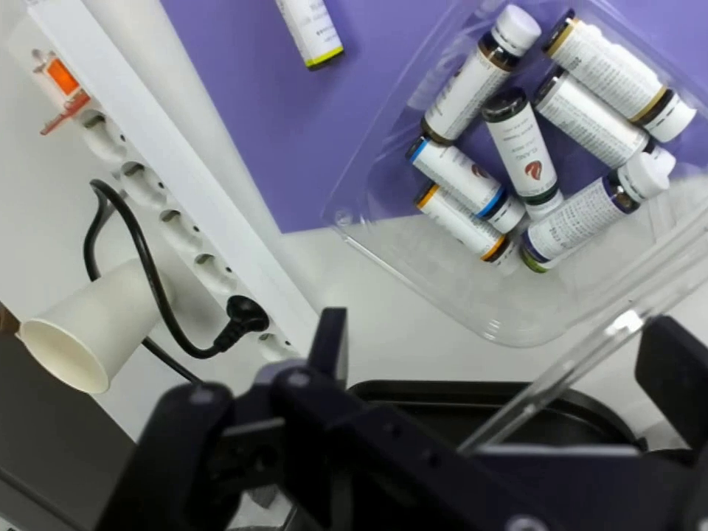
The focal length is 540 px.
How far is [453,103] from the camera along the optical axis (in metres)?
0.290

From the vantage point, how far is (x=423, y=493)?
7.7 centimetres

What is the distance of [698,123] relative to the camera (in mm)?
266

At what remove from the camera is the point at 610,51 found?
24.5 centimetres

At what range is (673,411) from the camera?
0.440 ft

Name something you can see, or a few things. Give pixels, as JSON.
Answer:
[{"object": "clear bowl", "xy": [448, 283]}]

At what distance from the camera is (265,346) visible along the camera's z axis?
485 millimetres

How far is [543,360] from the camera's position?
406mm

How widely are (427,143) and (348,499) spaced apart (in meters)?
0.246

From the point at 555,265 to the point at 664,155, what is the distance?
3.60 inches

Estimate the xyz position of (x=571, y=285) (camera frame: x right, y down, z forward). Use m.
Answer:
(0.146, 0.013, 0.354)

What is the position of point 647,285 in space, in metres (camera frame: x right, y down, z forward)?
(0.186, 0.012, 0.331)

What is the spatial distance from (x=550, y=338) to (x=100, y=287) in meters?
0.391

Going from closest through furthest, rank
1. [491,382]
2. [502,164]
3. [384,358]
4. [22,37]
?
[502,164]
[22,37]
[491,382]
[384,358]

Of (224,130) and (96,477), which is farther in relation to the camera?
(96,477)

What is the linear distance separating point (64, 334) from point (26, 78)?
0.215m

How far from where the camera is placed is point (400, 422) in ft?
0.310

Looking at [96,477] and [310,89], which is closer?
[310,89]
